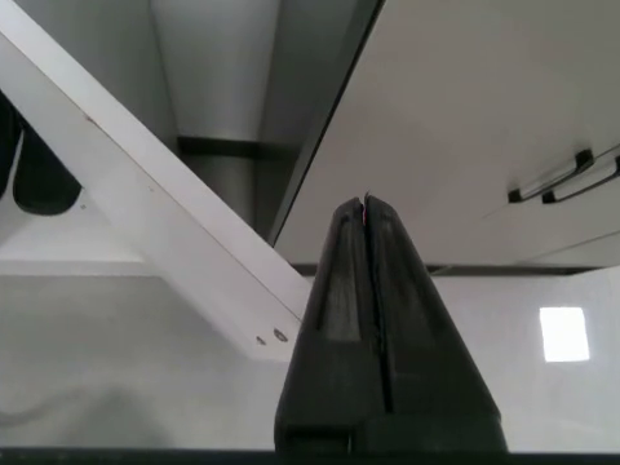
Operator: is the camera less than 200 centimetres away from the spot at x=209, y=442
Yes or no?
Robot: yes
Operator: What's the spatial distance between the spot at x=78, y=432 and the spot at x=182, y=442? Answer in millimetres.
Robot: 161 millimetres
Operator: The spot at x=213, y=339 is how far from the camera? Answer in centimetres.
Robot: 75.9 centimetres
